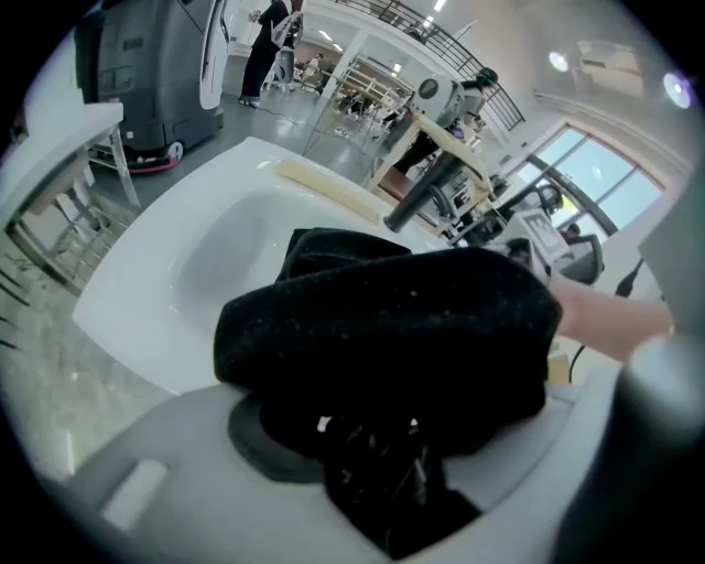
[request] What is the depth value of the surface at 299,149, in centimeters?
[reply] 127.1 centimeters
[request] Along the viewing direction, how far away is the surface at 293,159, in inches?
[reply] 10.5 inches
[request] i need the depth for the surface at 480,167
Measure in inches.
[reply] 15.6 inches
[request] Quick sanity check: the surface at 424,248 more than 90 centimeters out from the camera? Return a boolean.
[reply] False
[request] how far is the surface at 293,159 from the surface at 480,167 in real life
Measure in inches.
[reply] 21.2 inches
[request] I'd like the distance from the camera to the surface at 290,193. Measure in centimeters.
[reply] 24.7 centimeters
